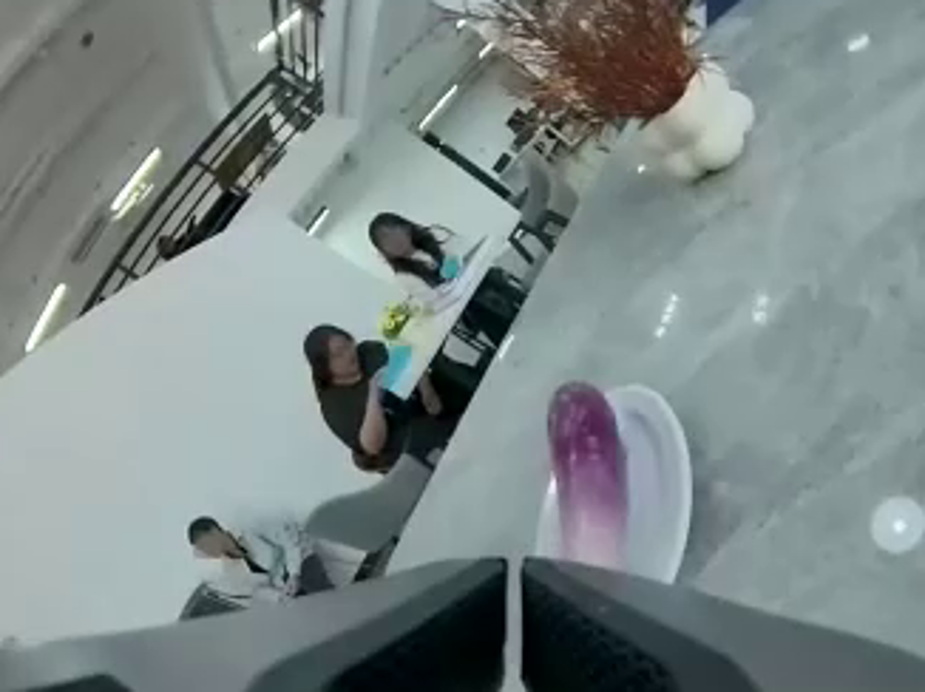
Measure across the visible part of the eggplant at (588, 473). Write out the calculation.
True span ≈ 4.7 cm
Endpoints: (551, 477), (624, 471)
Apparent span = sqrt((624 - 551)^2 + (477 - 471)^2) = 73 px
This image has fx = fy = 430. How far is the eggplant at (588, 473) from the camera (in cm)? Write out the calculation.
Distance from the camera = focal length * true span / apparent span = 430 * 4.7 / 73 = 27.7 cm
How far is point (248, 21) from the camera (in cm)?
529.7
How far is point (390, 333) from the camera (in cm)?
174.6
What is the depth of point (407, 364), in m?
1.557
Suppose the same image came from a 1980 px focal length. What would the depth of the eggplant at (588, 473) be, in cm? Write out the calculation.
Distance from the camera = focal length * true span / apparent span = 1980 * 4.7 / 73 = 127.5 cm
